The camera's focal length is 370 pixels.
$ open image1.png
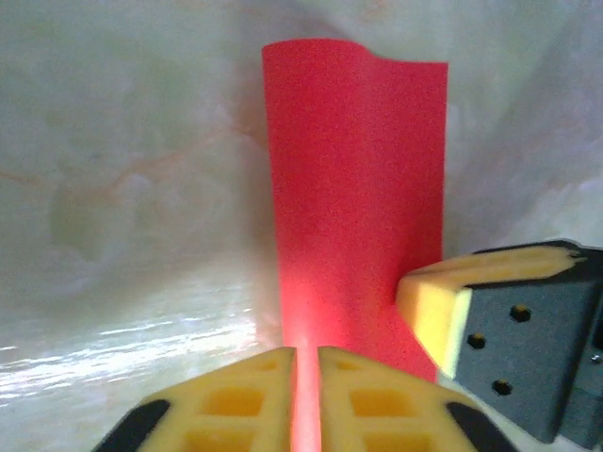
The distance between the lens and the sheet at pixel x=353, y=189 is 5.3 inches.
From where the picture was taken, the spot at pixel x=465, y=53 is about 6.1 inches away.
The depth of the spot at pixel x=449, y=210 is 6.7 inches.
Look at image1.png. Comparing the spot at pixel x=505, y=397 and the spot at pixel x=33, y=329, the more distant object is the spot at pixel x=505, y=397.
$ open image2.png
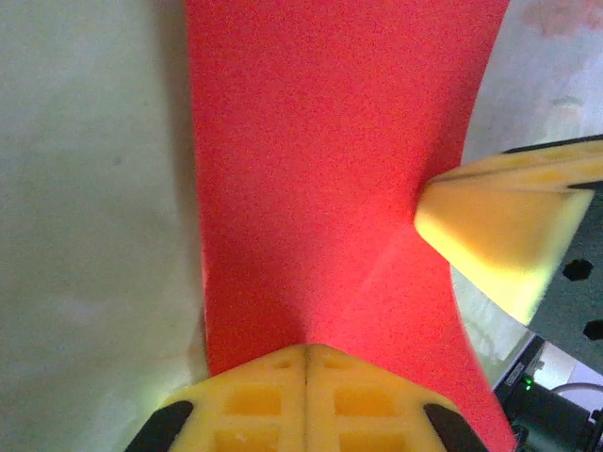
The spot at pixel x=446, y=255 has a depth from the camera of 4.2 inches.
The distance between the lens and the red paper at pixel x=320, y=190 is 3.1 inches.
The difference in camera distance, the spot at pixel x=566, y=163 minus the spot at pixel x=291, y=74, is 1.3 inches.
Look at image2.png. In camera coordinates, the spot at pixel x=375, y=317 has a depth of 4.4 inches.
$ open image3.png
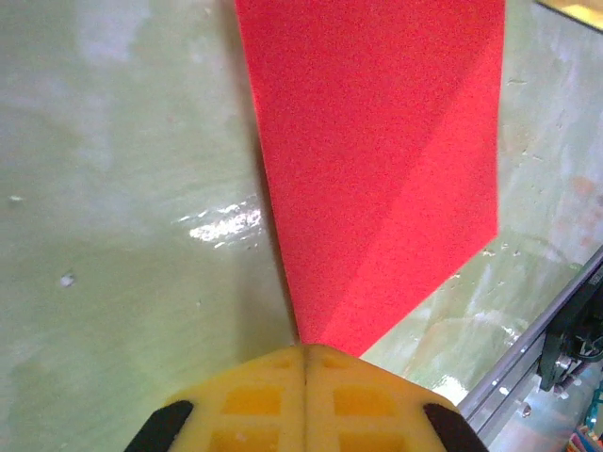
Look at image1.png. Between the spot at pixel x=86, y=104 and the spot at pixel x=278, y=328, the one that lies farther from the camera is the spot at pixel x=278, y=328.
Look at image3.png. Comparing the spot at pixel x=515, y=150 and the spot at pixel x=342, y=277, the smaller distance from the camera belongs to the spot at pixel x=342, y=277.
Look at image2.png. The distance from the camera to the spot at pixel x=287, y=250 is 3.1 inches.
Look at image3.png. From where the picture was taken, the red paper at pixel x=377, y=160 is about 3.7 inches away.
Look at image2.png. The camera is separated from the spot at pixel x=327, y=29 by 2.6 inches.
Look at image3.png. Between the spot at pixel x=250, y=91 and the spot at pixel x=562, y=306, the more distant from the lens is the spot at pixel x=562, y=306.
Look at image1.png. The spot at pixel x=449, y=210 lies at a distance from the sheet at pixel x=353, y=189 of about 2.4 inches.
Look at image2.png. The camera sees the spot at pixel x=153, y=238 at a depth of 2.2 inches.
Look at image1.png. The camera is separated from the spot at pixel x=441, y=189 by 6.4 inches.
